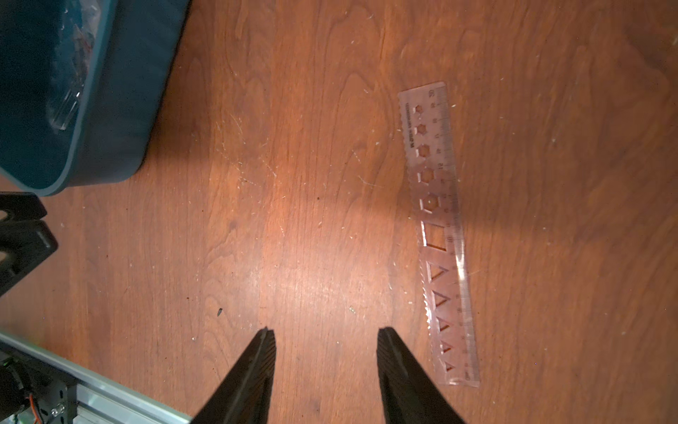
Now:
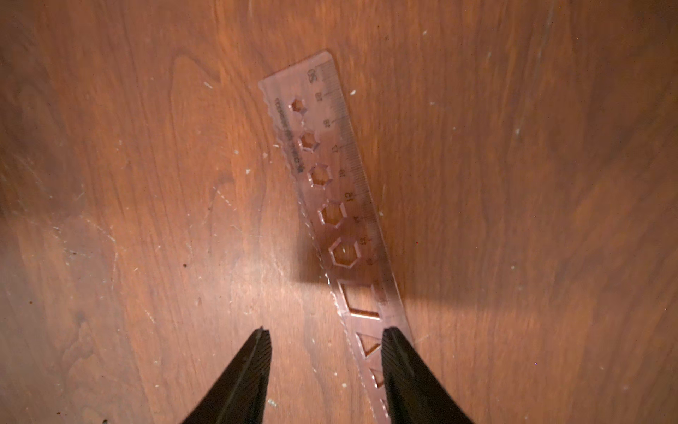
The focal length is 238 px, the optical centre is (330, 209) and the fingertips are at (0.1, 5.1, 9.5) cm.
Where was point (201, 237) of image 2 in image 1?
[335, 181]
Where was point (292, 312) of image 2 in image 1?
[384, 240]
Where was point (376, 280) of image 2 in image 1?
[448, 223]
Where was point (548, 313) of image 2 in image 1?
[567, 264]
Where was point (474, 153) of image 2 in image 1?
[525, 150]
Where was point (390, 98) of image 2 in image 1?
[475, 111]
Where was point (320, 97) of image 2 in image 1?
[433, 106]
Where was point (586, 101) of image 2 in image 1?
[598, 128]
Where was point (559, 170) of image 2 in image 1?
[579, 167]
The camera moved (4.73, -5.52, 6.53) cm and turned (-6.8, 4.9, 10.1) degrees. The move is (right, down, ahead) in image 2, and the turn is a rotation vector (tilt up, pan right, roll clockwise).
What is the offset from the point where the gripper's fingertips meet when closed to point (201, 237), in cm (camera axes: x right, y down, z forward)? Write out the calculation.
Same point in image 1: (335, 181)
Lens distortion: small
Corrected for the turn = (335, 181) rotated by (6.8, -4.9, -10.1) degrees = (307, 153)
Shift in x = 307 − 201 = 106 px
Pixels from centre = 307 − 330 = -23 px
Depth = (focal length × move right − pixels from centre × move ahead) ÷ shift = (238 × 4.73 − (-23) × 6.53) ÷ 106 = (1125.74 − (-150.19)) ÷ 106 = 1275.93 ÷ 106 = 12.0 cm
Right of the camera = (x − centre x) × depth ÷ focal length = (201 − 330) × 12.0 ÷ 238 = -6.5 cm
Down from the camera = (y − centre y) × depth ÷ focal length = (237 − 209) × 12.0 ÷ 238 = 1.4 cm
From the fingertips = (right, down, depth) − fingertips = (-6.5, 1.4, 12.0) − (0.1, 5.1, 9.5) = (-6.6, -3.7, 2.5) cm
Is that point where the fingertips would close? no
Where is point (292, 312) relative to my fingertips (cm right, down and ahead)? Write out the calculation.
Same point in image 1: (384, 240)
Lens distortion: small
Corrected for the turn = (384, 240) rotated by (6.8, -4.9, -10.1) degrees = (365, 204)
Shift in y = 204 − 312 = -108 px
Pixels from centre = 204 − 209 = -5 px
Depth = (focal length × move down − pixels from centre × move ahead) ÷ shift = (238 × (-5.52) − (-5) × 6.53) ÷ (-108) = (-1313.76 − (-32.65)) ÷ (-108) = -1281.11 ÷ (-108) = 11.9 cm
Right of the camera ≈ -1.9 cm
Down from the camera ≈ 4.8 cm
From the fingertips = (right, down, depth) − fingertips = (-1.9, 4.8, 11.9) − (0.1, 5.1, 9.5) = (-2.0, -0.3, 2.4) cm
Is that point where the fingertips would close? no
